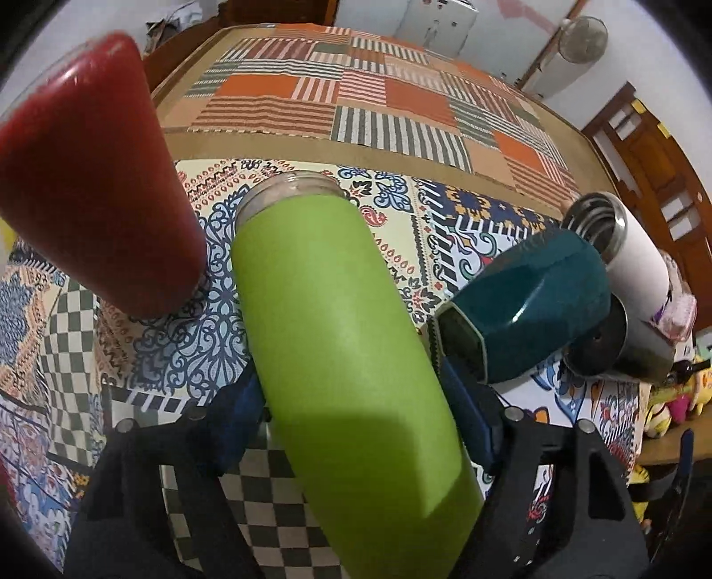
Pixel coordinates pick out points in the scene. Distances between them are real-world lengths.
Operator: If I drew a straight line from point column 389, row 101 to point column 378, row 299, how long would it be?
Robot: 60.8cm
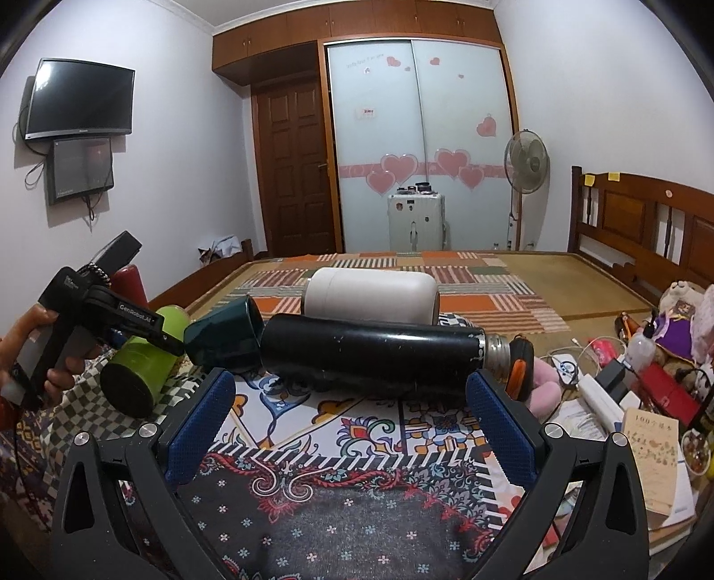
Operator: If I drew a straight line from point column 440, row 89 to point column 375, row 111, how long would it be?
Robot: 55.1cm
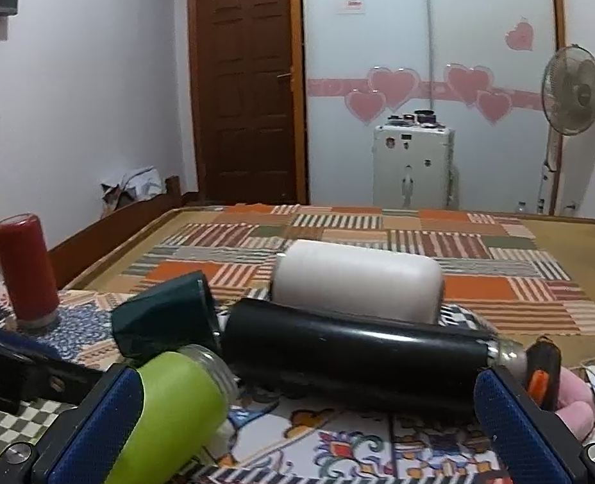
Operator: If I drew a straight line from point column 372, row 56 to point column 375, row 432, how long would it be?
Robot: 206.9cm
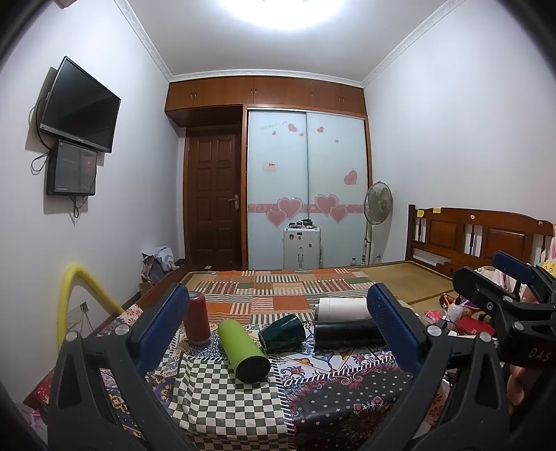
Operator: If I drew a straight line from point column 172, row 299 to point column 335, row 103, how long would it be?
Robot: 275.4cm
